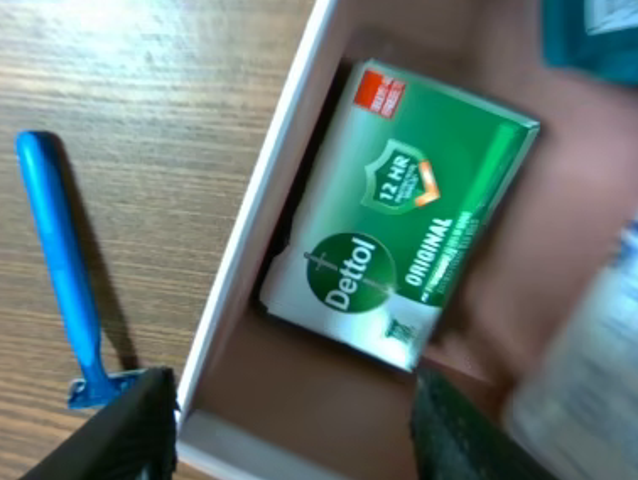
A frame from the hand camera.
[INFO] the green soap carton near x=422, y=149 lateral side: Right
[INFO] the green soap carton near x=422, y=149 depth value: 16 cm
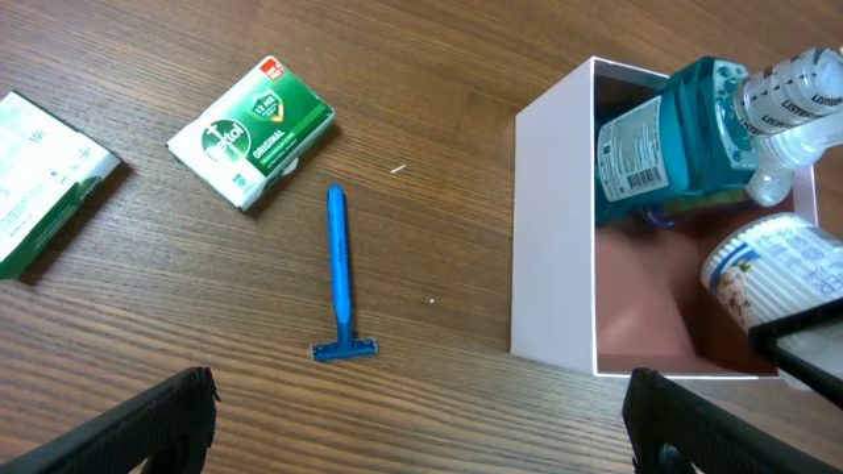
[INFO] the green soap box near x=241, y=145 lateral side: Left
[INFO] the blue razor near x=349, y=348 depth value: 28 cm
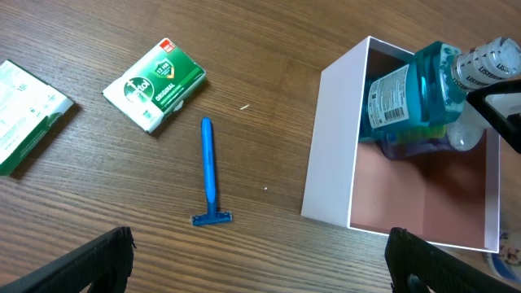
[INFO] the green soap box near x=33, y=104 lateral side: Left
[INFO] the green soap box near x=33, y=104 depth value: 23 cm
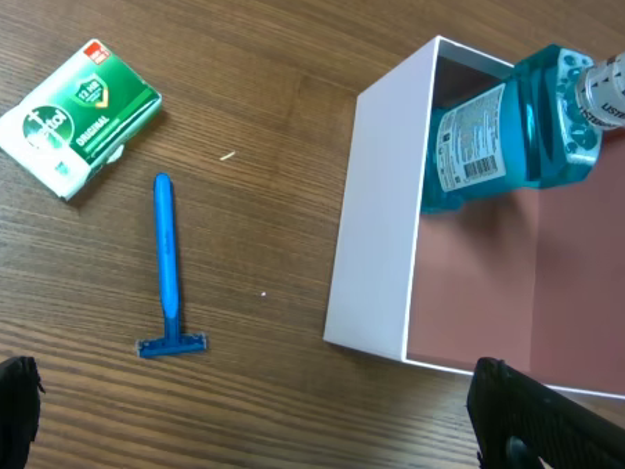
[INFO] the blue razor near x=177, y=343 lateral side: Left
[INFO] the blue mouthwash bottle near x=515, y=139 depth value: 26 cm
